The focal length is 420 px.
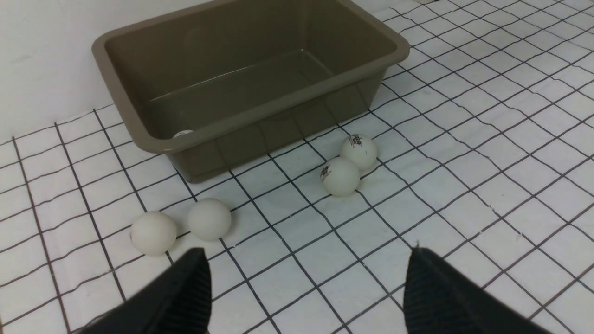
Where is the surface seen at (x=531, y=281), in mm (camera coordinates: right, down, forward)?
(201, 95, 364)

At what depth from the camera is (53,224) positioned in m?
0.415

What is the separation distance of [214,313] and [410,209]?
209 mm

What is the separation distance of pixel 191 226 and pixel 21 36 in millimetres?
274

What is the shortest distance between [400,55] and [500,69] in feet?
0.715

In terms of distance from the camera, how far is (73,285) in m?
0.371

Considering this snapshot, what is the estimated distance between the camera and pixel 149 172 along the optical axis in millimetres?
460

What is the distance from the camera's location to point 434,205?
418 mm

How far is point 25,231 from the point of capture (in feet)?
1.346

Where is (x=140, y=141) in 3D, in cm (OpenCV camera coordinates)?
(-13.5, -2.7, 35.9)

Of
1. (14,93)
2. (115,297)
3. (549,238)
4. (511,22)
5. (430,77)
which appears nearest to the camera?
(115,297)

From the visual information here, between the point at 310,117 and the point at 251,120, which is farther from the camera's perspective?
the point at 310,117

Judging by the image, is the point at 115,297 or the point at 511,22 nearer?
the point at 115,297

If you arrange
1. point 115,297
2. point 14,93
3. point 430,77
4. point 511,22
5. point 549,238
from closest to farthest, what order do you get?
point 115,297 < point 549,238 < point 14,93 < point 430,77 < point 511,22

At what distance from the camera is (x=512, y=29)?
2.085 feet

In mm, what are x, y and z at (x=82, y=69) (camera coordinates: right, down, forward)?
(-253, -121, 492)

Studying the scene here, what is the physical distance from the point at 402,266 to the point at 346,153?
0.124m

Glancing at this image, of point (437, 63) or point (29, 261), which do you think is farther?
point (437, 63)

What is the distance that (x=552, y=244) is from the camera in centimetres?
38.9

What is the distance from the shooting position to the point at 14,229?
0.412 metres

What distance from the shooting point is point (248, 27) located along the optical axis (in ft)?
1.780

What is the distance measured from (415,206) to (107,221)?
1.005 ft

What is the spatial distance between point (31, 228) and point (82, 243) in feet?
0.193
